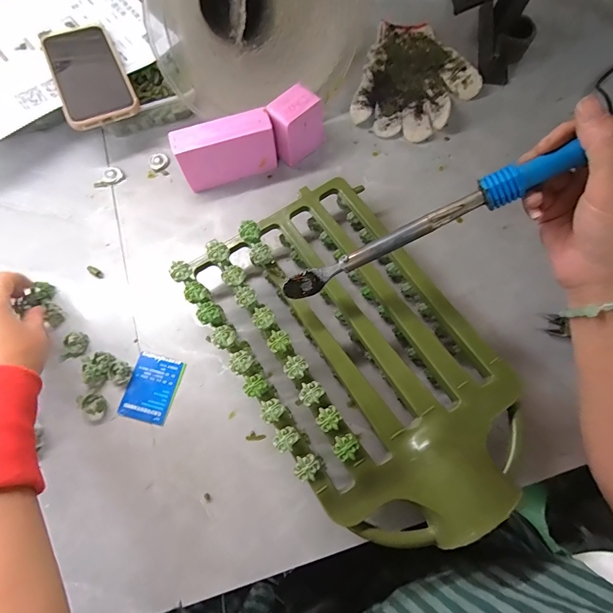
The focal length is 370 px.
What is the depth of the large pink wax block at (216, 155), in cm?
42.4
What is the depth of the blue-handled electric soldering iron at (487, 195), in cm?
29.1
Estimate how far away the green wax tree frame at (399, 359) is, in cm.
34.8
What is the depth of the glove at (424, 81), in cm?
49.6
